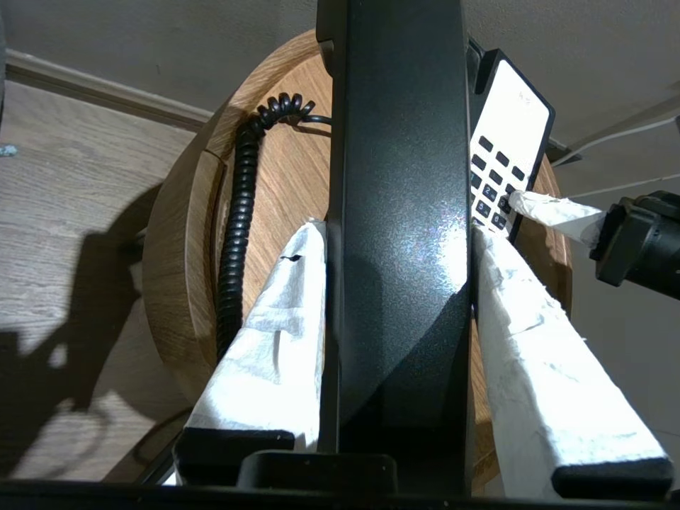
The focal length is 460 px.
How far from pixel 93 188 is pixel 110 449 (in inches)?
16.65

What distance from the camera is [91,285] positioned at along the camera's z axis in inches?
29.78

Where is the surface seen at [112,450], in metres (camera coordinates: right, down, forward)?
(-0.365, 0.317, 0.757)

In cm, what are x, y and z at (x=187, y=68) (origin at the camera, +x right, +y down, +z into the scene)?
(-21.3, -26.2, 66.5)

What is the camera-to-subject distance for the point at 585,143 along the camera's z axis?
835mm

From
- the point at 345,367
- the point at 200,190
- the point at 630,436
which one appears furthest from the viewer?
the point at 200,190

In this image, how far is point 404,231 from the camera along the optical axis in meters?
0.10

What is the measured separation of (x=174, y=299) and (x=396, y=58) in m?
0.22

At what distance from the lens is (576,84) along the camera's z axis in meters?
0.64

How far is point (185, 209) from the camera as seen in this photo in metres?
0.28

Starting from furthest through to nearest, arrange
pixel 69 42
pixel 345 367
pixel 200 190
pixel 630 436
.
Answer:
pixel 69 42, pixel 200 190, pixel 345 367, pixel 630 436

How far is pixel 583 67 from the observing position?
60.3 cm

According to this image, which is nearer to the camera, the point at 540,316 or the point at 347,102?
the point at 540,316

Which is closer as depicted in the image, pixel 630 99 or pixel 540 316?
pixel 540 316

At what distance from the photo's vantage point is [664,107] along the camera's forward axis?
696 mm

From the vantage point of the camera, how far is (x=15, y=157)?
2.337 ft

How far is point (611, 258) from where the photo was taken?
0.32m

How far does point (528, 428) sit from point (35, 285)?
32.02 inches

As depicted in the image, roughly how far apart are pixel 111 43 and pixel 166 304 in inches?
18.94

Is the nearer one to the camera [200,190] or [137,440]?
[200,190]

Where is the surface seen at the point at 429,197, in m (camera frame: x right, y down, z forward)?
(0.021, -0.013, 0.105)

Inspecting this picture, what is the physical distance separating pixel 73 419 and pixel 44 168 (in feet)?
1.28

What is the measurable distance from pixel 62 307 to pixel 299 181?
0.58m
